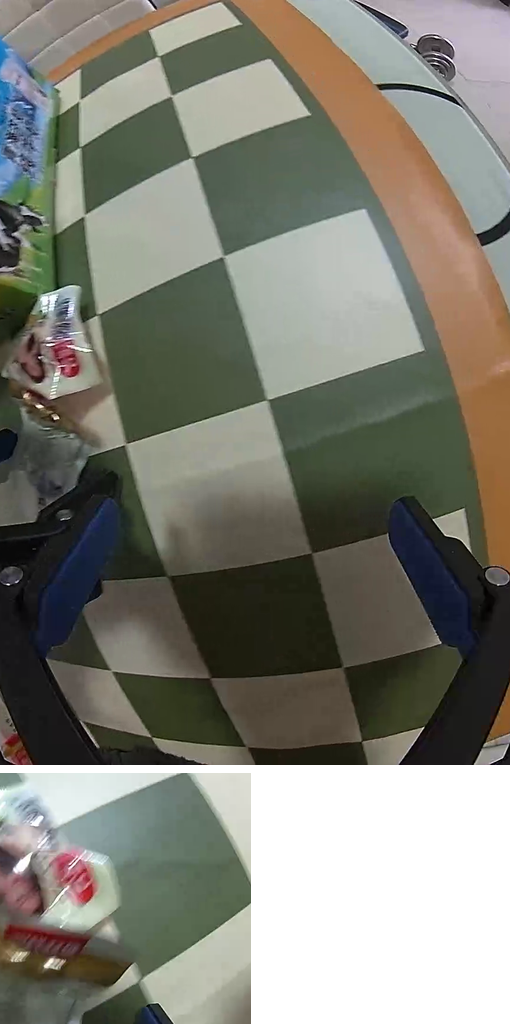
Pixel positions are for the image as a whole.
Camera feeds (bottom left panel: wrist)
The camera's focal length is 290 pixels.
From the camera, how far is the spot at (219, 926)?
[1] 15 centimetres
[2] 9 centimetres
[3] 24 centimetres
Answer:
1
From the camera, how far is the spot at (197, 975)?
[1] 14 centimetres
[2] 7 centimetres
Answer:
1
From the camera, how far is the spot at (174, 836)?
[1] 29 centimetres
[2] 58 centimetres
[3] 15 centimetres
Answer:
3
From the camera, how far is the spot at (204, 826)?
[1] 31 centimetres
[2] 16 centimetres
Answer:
2
